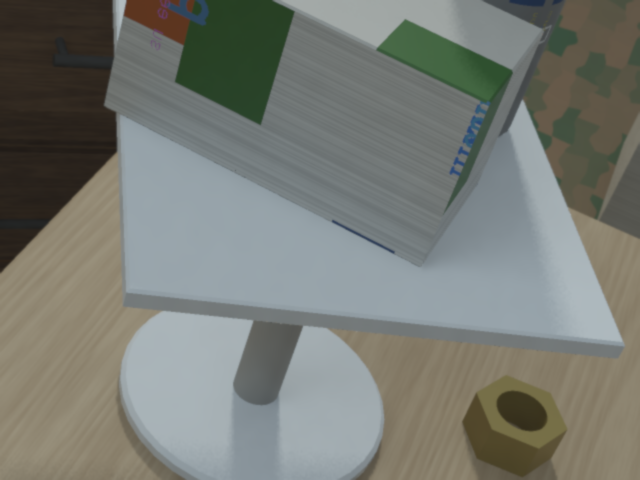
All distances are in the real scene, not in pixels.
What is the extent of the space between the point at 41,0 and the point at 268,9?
74.7 centimetres

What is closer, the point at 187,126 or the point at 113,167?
the point at 187,126

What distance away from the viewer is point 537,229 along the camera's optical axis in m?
0.50

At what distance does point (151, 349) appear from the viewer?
0.60 metres

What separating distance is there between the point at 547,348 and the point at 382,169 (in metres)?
0.08

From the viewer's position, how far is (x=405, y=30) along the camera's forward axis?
0.44 metres

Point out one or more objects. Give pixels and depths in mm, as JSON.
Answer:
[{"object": "box", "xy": [332, 100], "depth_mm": 447}]

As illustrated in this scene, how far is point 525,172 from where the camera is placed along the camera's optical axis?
53.0 centimetres

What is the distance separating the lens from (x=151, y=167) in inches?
18.46

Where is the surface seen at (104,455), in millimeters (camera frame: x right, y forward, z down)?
(-89, 563, 89)

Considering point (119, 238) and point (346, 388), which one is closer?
point (346, 388)

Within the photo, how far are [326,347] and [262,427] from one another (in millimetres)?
64

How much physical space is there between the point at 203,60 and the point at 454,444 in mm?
245

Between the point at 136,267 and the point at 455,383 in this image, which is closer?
the point at 136,267

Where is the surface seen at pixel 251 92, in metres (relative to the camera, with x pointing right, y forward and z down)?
(-0.023, 0.458, -0.049)

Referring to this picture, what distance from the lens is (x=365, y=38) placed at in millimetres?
433

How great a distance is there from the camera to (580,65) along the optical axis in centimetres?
268.1

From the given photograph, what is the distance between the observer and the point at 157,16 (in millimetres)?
459
